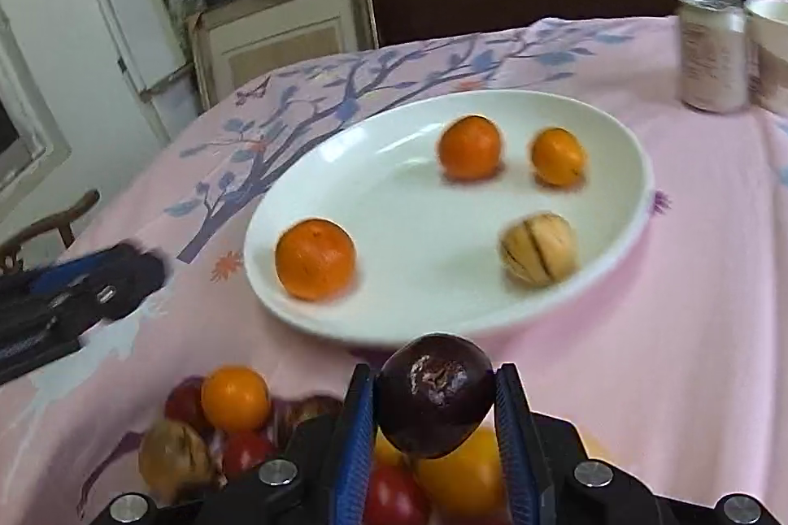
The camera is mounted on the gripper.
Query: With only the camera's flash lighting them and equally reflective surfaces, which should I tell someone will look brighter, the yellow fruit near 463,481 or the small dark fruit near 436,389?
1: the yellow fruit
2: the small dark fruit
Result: 2
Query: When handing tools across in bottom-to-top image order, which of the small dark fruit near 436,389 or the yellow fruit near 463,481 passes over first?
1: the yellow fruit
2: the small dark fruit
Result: 1
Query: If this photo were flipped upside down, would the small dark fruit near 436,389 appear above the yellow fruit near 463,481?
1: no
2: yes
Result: 1
